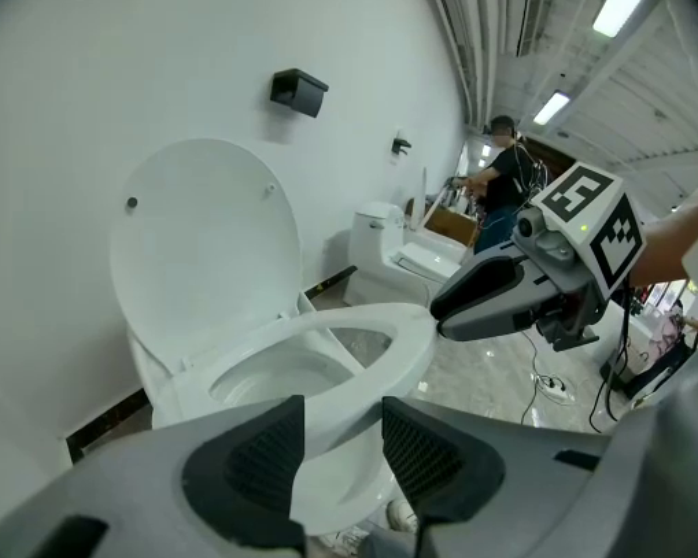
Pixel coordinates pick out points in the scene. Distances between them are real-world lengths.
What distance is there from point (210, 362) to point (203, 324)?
0.079m

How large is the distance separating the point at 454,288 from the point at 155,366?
0.495 meters

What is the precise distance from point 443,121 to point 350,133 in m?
2.325

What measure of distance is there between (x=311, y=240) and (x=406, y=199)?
161.4 centimetres

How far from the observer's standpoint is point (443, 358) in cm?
111.7

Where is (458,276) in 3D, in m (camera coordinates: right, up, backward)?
(0.115, 0.004, -0.205)

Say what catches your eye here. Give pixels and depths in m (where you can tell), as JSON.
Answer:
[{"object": "lid", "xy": [196, 236], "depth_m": 0.319}, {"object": "seat", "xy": [369, 340]}]

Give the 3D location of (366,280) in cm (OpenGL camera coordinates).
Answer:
(11.4, -0.8, -131.9)

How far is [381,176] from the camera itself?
153.0 cm

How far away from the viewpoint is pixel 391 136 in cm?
138.9

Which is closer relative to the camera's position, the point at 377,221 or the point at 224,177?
the point at 224,177

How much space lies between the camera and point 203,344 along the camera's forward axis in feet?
1.168

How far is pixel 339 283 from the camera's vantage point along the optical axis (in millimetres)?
1613

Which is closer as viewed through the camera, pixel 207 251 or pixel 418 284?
pixel 207 251

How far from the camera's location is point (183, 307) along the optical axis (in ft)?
1.043

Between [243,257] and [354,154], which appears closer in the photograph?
[243,257]

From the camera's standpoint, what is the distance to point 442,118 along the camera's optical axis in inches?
88.70

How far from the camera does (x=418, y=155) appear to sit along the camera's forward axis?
2.068 meters
